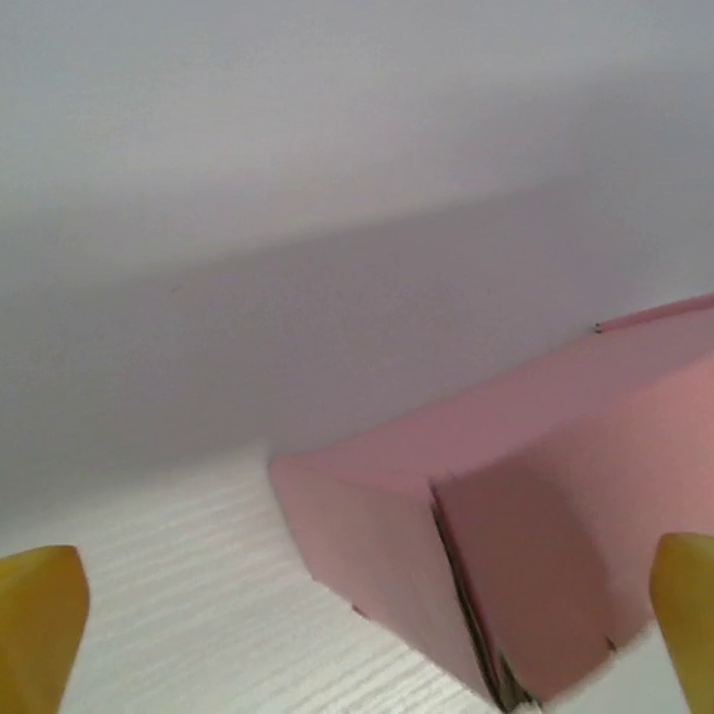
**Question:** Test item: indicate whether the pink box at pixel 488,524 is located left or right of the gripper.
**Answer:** Right, I think.

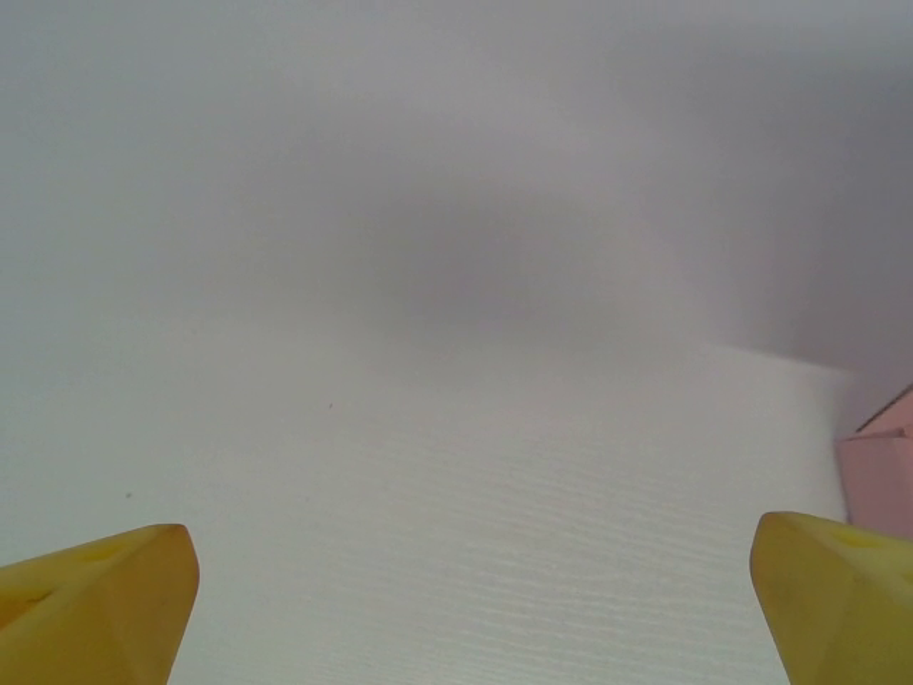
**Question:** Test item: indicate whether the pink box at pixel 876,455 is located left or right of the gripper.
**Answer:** Right, I think.

